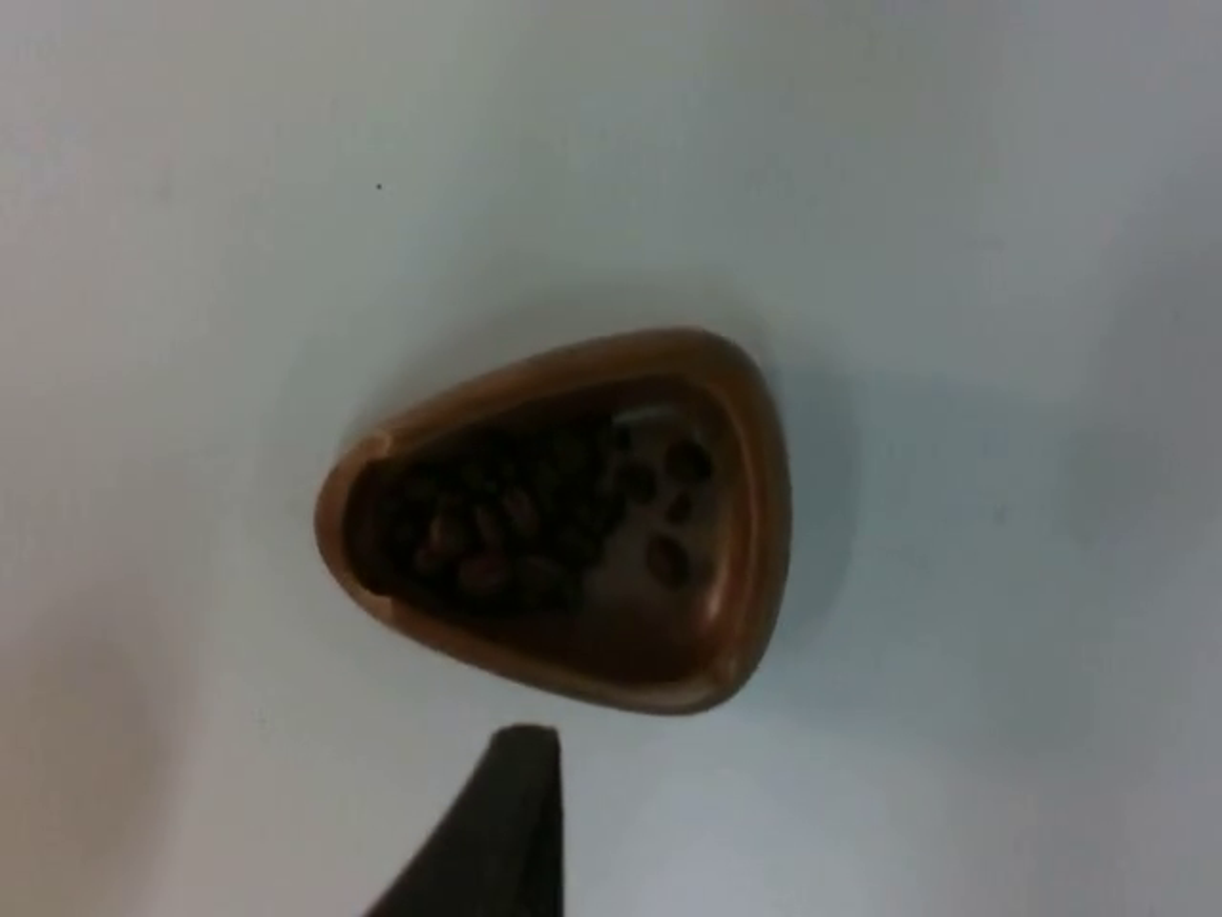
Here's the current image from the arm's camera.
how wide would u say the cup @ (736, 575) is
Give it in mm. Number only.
68

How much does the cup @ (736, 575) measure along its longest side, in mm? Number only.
97

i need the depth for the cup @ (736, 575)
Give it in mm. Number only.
232

